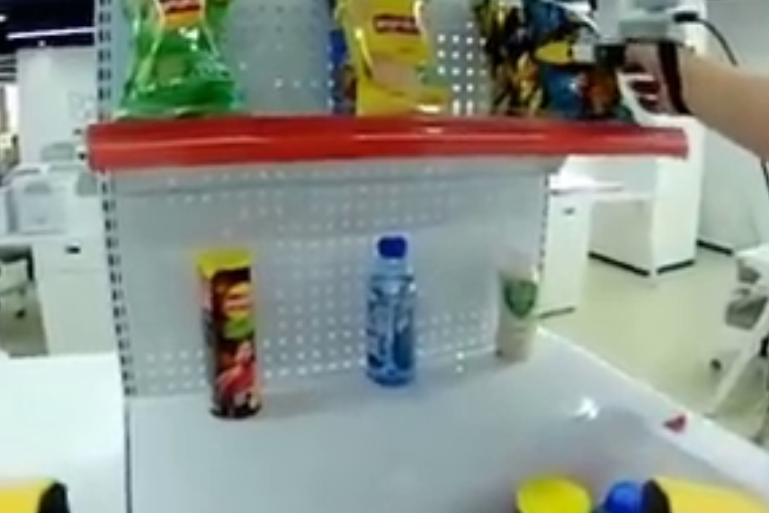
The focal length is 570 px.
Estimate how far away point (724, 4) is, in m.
4.158
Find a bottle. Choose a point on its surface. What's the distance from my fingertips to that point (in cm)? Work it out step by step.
Where the fingertips would meet: pixel (344, 436), depth ≈ 12.4 cm
Bottle: pixel (395, 279), depth ≈ 76.4 cm
Ahead = object depth - fingertip depth = 76.4 - 12.4 = 64.0 cm
Right of the fingertips ≈ 5.6 cm
Down from the fingertips ≈ 3.4 cm
Distance = sqrt(ahead^2 + right^2 + down^2) = sqrt(64.0^2 + 5.6^2 + 3.4^2) = 64.3 cm
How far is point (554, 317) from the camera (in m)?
3.407
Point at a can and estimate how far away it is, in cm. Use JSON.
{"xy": [549, 500], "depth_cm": 46.0}
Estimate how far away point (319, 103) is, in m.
0.766
